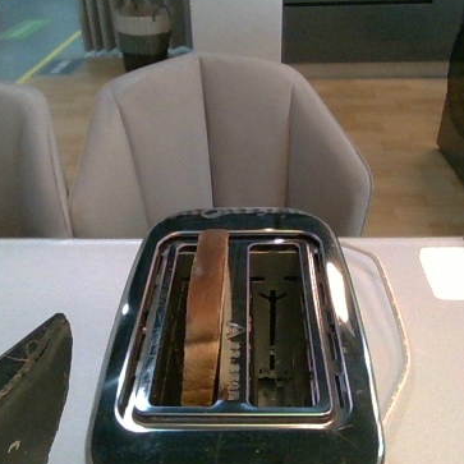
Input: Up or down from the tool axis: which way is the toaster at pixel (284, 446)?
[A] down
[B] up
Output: A
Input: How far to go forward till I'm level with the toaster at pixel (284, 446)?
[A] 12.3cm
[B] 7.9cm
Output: B
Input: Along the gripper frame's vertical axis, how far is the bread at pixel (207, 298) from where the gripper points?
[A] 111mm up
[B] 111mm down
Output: B
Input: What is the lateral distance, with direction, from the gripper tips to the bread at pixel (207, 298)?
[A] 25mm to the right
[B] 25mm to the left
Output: B
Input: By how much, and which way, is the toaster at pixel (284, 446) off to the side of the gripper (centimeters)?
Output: 1.4cm to the right
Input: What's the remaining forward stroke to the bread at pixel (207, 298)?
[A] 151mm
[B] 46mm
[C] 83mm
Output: A
